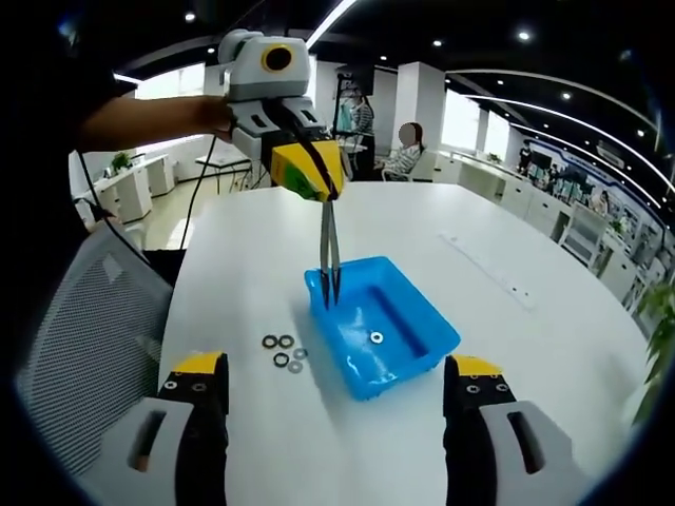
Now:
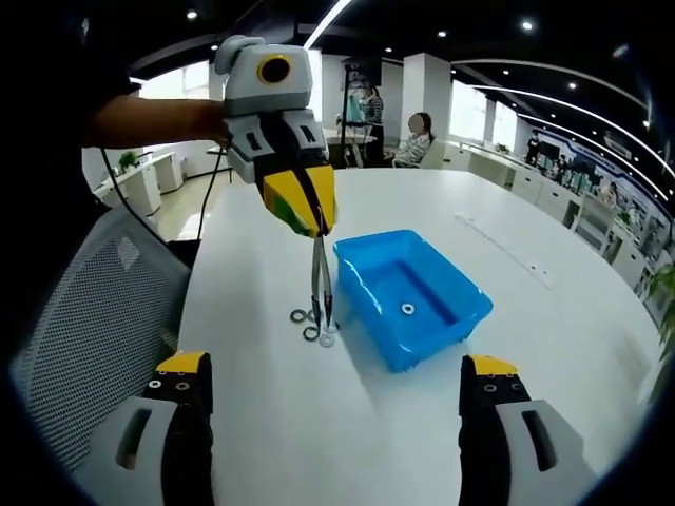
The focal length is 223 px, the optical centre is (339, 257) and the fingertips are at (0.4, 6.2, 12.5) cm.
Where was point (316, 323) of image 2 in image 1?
[286, 349]
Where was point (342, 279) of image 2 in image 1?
[313, 306]
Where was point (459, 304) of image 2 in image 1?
[428, 335]
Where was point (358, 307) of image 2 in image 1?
[327, 334]
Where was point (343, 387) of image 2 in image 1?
[309, 412]
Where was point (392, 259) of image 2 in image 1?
[366, 285]
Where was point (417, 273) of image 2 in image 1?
[389, 300]
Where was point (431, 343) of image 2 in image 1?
[397, 374]
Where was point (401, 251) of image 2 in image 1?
[374, 277]
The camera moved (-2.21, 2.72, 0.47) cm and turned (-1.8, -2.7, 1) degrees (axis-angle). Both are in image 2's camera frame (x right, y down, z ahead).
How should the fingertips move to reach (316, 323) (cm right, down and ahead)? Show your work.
Same point in image 1: (286, 349)
Lens distortion: too large to triangulate
Depth ≈ 20.0 cm
Right of the camera ≈ -2.1 cm
Down from the camera ≈ 6.1 cm
Offset = (right, down, depth) - fingertips = (-2.1, 6.1, 20.0) - (0.4, 6.2, 12.5) = (-2.5, -0.1, 7.5) cm
Between the fingers? no
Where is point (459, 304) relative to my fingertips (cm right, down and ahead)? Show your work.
Same point in image 1: (428, 335)
Lens distortion: too large to triangulate
Depth ≈ 23.1 cm
Right of the camera ≈ 14.1 cm
Down from the camera ≈ 5.4 cm
Offset = (right, down, depth) - fingertips = (14.1, 5.4, 23.1) - (0.4, 6.2, 12.5) = (13.7, -0.8, 10.6) cm
Between the fingers? no
